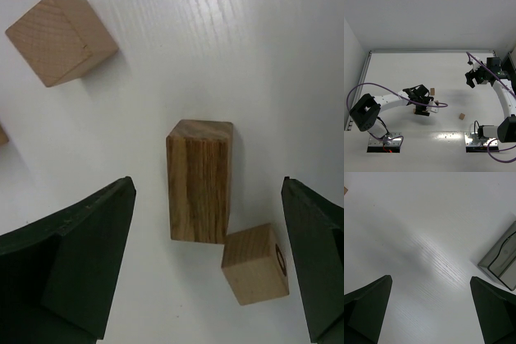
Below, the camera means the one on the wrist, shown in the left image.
How far must the fingertips go to be at the blocks at (61, 38)? Reply in plain English.
I estimate 0.092 meters.
Relative to the TCP, is the cube at (255, 263) off to the right?
Yes
Compute the depth of the cube at (255, 263) in camera coordinates. Reply in plain English.
Approximately 0.169 meters.
What's the approach-axis offset to the upright block at (199, 180) from the fingertips? Reply in plain English.
0.006 meters forward.
